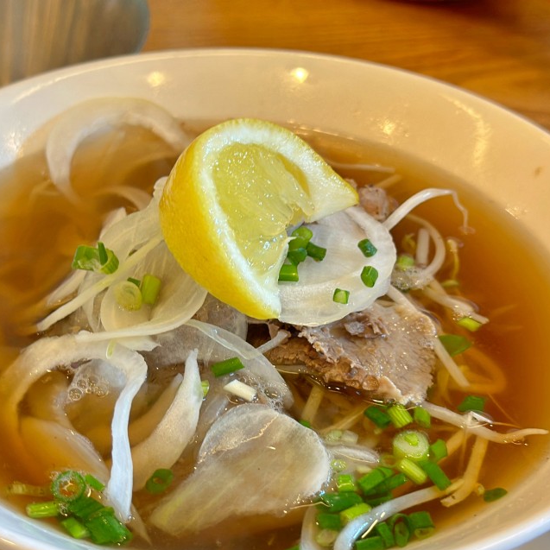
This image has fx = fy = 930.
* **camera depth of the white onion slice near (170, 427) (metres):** 0.205
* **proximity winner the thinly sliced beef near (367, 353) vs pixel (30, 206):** thinly sliced beef near (367, 353)
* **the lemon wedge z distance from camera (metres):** 0.206
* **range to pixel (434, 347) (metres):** 0.232
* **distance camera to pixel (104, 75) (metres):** 0.279
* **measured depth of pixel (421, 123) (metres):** 0.276
